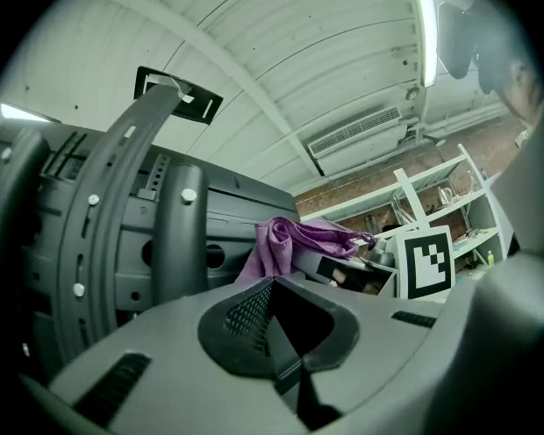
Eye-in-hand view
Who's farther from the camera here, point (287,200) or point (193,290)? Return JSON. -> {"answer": "point (287,200)"}
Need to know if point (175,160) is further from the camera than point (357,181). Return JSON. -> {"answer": false}
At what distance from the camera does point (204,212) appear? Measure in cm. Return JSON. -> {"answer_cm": 12.4}
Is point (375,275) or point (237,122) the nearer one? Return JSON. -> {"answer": "point (375,275)"}
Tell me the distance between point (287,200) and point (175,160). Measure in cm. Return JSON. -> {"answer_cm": 40.8}
